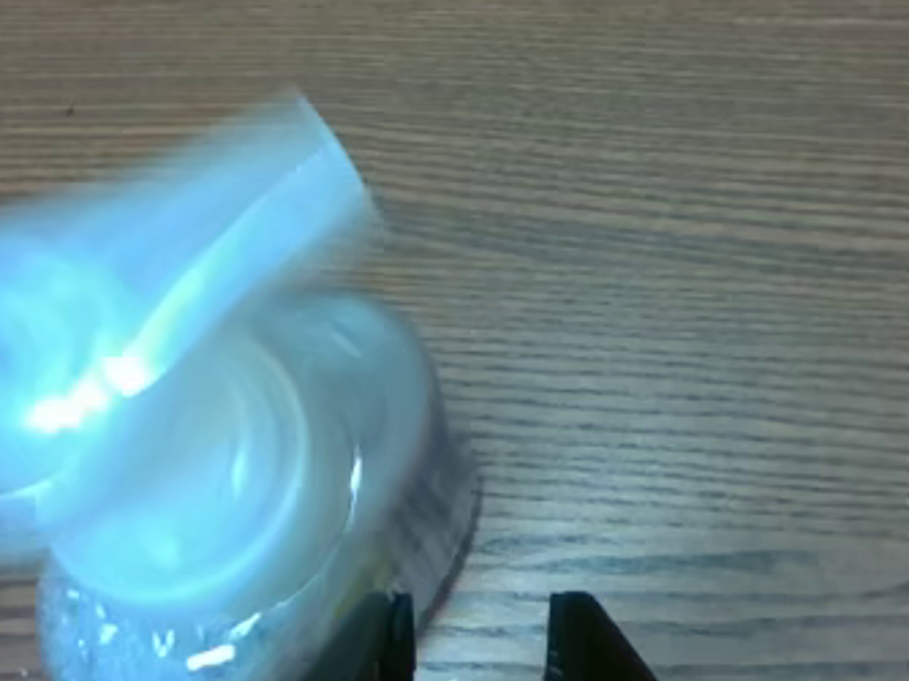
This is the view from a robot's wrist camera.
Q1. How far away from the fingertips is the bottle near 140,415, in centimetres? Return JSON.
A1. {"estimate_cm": 6.4}

